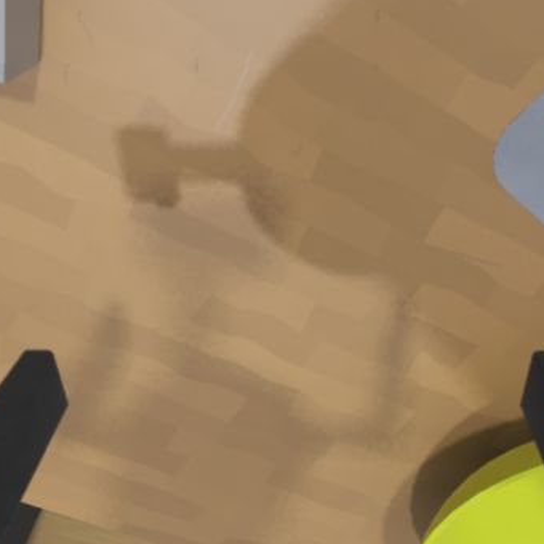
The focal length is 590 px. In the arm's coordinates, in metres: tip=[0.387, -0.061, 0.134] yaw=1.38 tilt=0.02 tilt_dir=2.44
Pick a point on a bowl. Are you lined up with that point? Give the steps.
Bowl: at (541, 514)
Going straight down, the gripper lands at: (299, 201)
Offset right in the picture ≈ 0.110 m
Offset up in the picture ≈ -0.159 m
Picture right, in the arm's axes = (cos(yaw), sin(yaw)) = (cos(1.38), sin(1.38)) = (0.190, 0.982)
Picture up, in the arm's axes = (-sin(yaw), cos(yaw)) = (-0.982, 0.190)
Move = offset right * picture right + offset up * picture up = 0.110 * (0.190, 0.982) + (-0.159) * (-0.982, 0.190) = (0.177, 0.078) m
New position = tip + move = (0.387, -0.061) + (0.177, 0.078) = (0.564, 0.017) m
Length of the move = sqrt(0.177^2 + 0.078^2) = 0.193 m
Lined up (within 0.02 m)? 0.193 >= 0.02, so no
